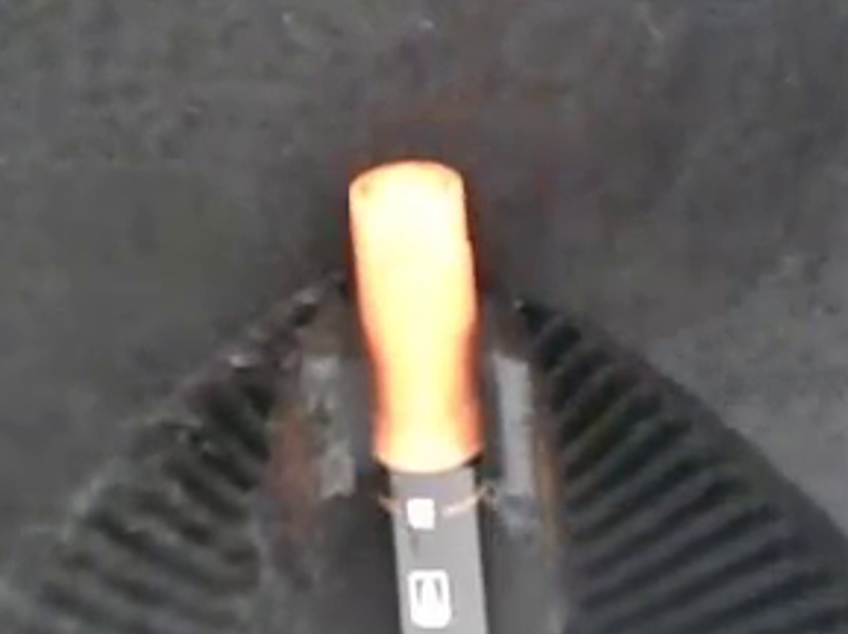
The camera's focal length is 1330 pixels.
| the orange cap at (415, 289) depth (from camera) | 11.3 centimetres. |
